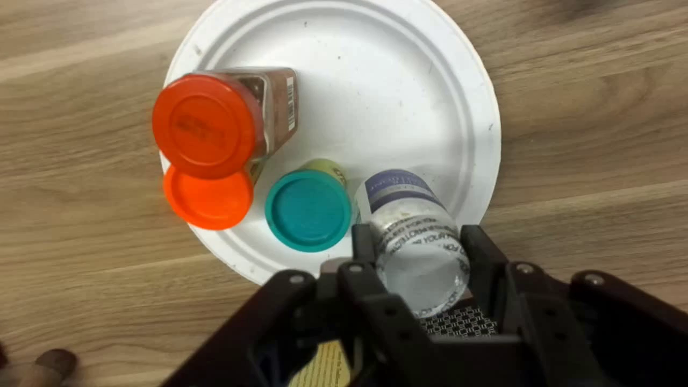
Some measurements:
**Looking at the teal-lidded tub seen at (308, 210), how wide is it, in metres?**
0.049

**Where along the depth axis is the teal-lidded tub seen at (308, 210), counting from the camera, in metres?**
0.229

